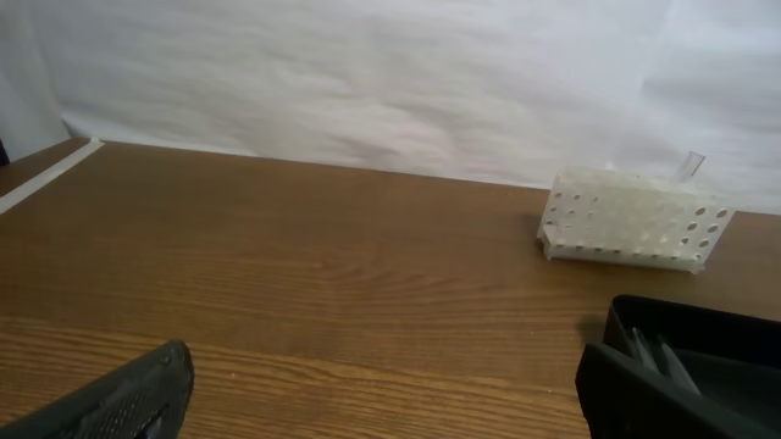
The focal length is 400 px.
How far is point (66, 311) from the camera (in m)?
0.333
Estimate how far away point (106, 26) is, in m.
0.579
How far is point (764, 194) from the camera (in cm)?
59.5
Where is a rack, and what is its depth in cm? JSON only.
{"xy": [629, 220], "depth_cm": 43.7}
